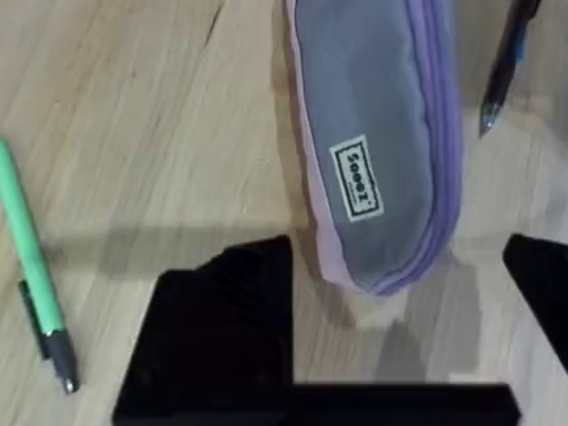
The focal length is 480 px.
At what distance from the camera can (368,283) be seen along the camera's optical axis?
0.242 m

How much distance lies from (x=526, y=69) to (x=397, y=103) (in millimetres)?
169

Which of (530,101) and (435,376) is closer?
(435,376)

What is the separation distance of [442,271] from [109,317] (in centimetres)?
19.6

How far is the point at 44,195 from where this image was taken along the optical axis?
27.0 cm

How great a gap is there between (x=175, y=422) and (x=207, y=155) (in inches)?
8.09

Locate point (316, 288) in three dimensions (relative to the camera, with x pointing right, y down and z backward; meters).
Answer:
(0.019, 0.044, -0.280)

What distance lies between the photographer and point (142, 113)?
0.284m

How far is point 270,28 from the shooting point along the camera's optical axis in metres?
0.303

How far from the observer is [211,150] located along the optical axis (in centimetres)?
28.6

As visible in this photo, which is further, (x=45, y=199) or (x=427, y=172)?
(x=45, y=199)

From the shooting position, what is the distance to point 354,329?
0.279 meters

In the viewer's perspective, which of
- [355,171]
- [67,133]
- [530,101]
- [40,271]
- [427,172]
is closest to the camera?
[427,172]

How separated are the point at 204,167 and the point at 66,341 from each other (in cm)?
12.0

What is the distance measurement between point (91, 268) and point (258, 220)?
9.6 cm

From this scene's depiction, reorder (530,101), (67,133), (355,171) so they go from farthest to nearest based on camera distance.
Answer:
1. (530,101)
2. (67,133)
3. (355,171)

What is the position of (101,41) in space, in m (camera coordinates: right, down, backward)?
(-0.109, -0.103, -0.289)

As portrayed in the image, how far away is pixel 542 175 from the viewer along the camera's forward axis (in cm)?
31.1

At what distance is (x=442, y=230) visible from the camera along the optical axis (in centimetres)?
21.0

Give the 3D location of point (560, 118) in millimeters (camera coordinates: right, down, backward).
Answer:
(186, -63, -319)

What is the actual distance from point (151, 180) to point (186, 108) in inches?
1.90

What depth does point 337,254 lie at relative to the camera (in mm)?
257

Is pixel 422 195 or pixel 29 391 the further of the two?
pixel 29 391
